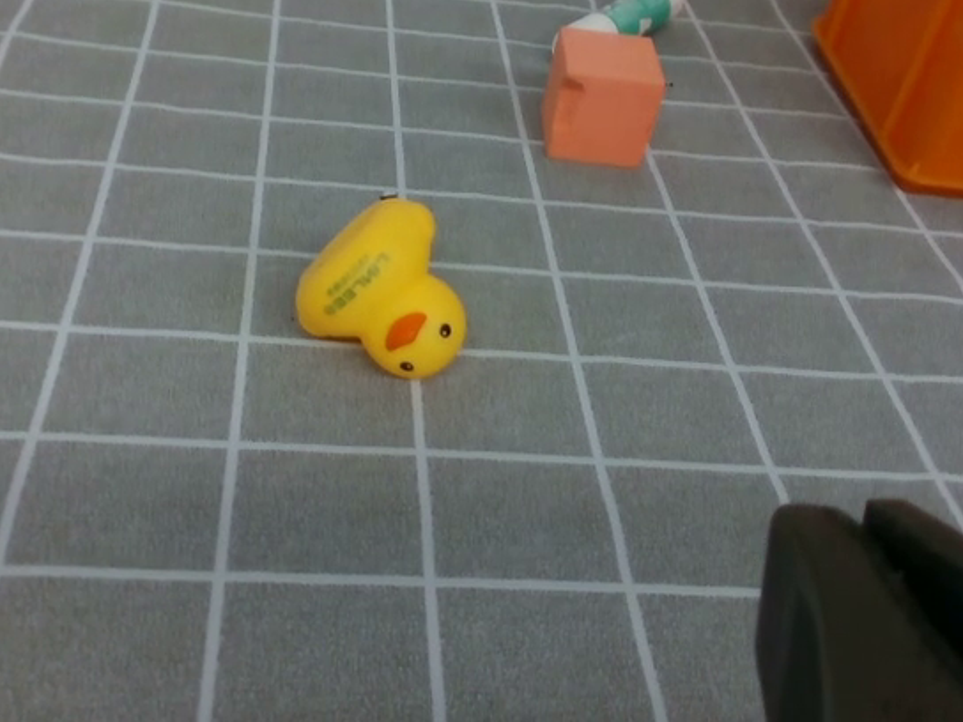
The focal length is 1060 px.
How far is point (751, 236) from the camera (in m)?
0.38
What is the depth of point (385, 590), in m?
0.25
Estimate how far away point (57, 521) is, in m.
0.26
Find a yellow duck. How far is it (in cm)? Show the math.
Location: (370, 289)
Edge pixels: (324, 249), (465, 316)
Size in the image = sqrt((465 - 324)^2 + (316 - 249)^2) = 156 px
Physical size ≈ 4.5 cm
Distance from the camera = focal length * physical size / size in the image = 1060 * 4.5 / 156 = 30.6 cm
